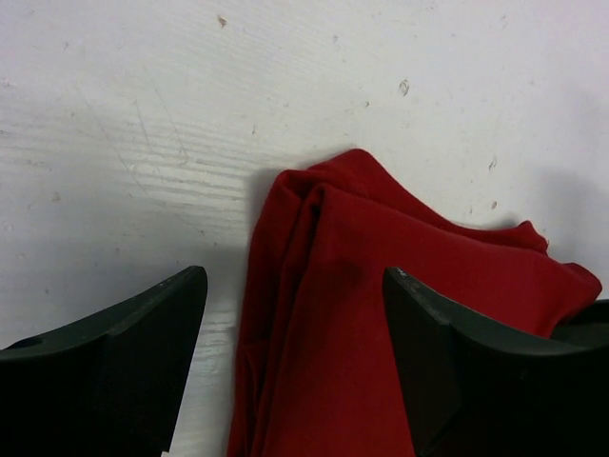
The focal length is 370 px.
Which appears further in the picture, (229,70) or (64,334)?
(229,70)

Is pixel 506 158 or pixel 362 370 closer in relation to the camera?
pixel 362 370

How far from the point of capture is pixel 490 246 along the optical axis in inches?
8.54

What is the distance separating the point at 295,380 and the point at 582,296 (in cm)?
23.1

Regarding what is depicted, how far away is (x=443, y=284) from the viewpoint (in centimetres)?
19.7

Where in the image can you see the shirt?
(381, 315)

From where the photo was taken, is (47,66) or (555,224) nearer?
(47,66)

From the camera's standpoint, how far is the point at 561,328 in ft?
0.874

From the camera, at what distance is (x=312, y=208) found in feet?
0.520

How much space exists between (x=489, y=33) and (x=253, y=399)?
241 mm

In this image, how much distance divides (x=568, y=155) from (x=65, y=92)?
0.326m

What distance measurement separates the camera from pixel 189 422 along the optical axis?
0.498 ft

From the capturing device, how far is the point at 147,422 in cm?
9.7

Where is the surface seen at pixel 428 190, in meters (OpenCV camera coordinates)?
(0.069, -0.024, 0.207)

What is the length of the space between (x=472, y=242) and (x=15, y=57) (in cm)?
21.3

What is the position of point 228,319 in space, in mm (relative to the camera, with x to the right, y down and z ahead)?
(-32, 36, 156)

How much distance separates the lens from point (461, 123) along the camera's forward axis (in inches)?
8.48

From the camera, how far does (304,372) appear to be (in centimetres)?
15.8
